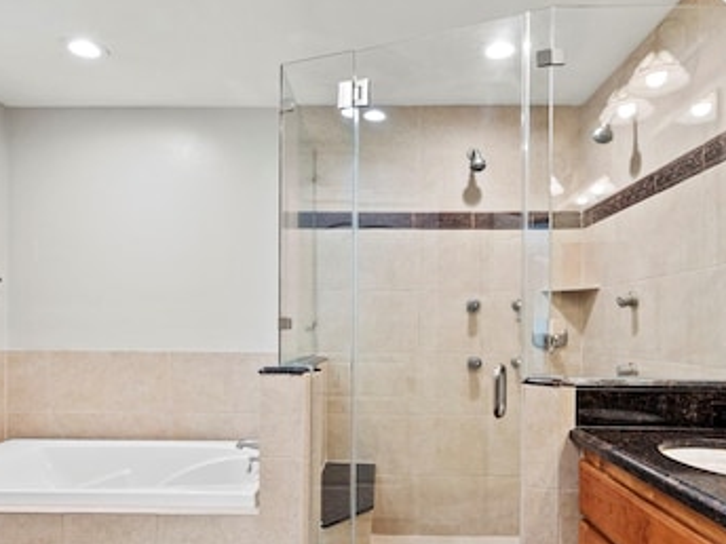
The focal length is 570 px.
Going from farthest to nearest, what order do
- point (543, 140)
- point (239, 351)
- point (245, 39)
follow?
1. point (239, 351)
2. point (245, 39)
3. point (543, 140)

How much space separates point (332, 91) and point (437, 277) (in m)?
0.86

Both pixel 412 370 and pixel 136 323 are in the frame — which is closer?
pixel 412 370

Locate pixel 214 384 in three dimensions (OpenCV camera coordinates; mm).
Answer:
(-835, 649, 3198)

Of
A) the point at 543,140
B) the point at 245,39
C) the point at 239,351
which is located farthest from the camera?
the point at 239,351

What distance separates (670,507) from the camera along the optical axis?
109 centimetres

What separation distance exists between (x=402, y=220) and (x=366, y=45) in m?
0.80

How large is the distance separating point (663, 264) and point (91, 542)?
2311 millimetres

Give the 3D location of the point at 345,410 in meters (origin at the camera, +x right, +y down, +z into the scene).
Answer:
(-0.07, 0.55, 2.21)

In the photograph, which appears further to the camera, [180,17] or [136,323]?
[136,323]

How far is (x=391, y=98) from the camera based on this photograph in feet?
7.74

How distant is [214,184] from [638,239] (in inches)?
88.4

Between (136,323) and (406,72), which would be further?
(136,323)

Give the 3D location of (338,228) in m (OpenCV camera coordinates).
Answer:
(-0.10, -0.17, 2.38)

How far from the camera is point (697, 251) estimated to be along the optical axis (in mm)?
1934

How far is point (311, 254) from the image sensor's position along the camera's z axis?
94.7 inches

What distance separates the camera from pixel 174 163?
11.0ft

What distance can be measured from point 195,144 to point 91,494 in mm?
2025

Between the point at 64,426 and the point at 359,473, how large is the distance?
1.92 meters

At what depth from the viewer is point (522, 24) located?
1991 millimetres

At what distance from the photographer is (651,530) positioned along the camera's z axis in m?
1.15

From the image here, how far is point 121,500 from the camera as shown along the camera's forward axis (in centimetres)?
203

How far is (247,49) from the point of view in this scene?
8.67 ft
